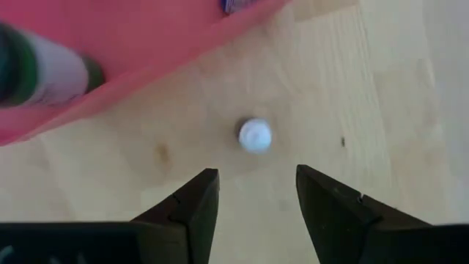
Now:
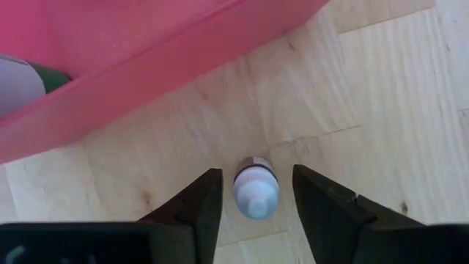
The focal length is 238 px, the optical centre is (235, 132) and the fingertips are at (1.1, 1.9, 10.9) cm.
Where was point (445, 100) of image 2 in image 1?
[365, 68]
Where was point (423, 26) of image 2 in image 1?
[351, 16]
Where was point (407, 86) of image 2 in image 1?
[342, 59]
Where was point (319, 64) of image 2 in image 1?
[285, 44]
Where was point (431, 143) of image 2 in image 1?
[358, 97]
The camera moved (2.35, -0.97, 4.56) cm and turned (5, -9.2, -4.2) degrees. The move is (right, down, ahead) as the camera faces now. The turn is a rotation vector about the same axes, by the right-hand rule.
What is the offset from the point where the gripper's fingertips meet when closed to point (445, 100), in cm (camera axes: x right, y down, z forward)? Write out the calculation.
In image 1: (365, 68)
Lens distortion: small
Without the rotation = (365, 68) rotated by (-5, 9.2, 4.2) degrees = (421, 96)
Disparity in x = 421 − 445 = -24 px
Pixels from centre = 421 − 235 = 186 px
Depth = (focal length × move right − pixels from centre × move ahead) ÷ disparity = (238 × 2.35 − 186 × 4.56) ÷ (-24) = (559.3 − 848.16) ÷ (-24) = -288.86 ÷ (-24) = 12.0 cm
Right of the camera = (x − centre x) × depth ÷ focal length = (445 − 235) × 12.0 ÷ 238 = 10.6 cm
Down from the camera = (y − centre y) × depth ÷ focal length = (100 − 132) × 12.0 ÷ 238 = -1.6 cm
From the fingertips = (right, down, depth) − fingertips = (10.6, -1.6, 12.0) − (1.1, 1.9, 10.9) = (9.5, -3.5, 1.1) cm
Between the fingers? no
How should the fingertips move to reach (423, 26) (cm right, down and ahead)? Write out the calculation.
In image 1: (351, 16)
Lens distortion: small
Without the rotation = (351, 16) rotated by (-5, 9.2, 4.2) degrees = (405, 41)
Disparity in x = 405 − 423 = -18 px
Pixels from centre = 405 − 235 = 170 px
Depth = (focal length × move right − pixels from centre × move ahead) ÷ disparity = (238 × 2.35 − 170 × 4.56) ÷ (-18) = (559.3 − 775.2) ÷ (-18) = -215.9 ÷ (-18) = 12.0 cm
Right of the camera ≈ 9.6 cm
Down from the camera ≈ -5.5 cm
From the fingertips = (right, down, depth) − fingertips = (9.6, -5.5, 12.0) − (1.1, 1.9, 10.9) = (8.5, -7.4, 1.1) cm
Between the fingers? no
